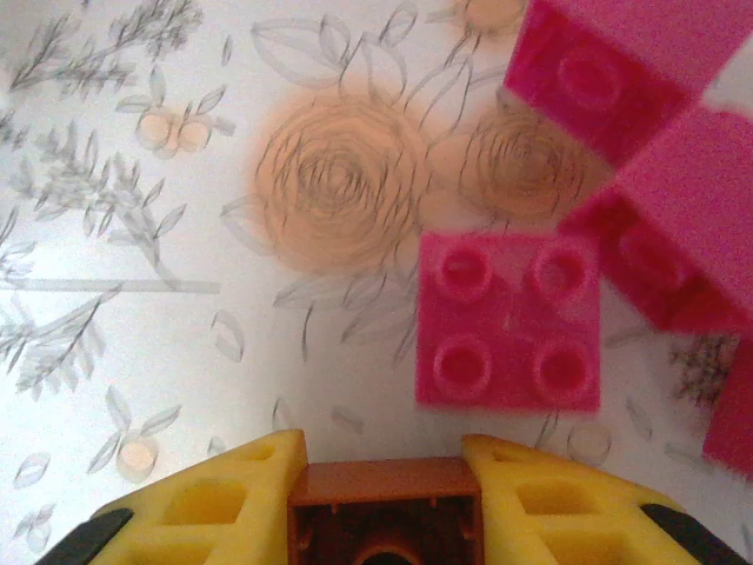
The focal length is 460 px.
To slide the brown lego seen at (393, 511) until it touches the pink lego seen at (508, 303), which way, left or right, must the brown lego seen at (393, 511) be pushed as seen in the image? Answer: right
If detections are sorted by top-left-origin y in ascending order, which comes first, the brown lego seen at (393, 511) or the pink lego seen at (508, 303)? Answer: the pink lego
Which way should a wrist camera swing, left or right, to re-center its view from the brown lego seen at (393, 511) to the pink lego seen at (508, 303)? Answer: right
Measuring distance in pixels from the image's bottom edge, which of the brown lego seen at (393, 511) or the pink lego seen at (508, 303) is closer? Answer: the brown lego
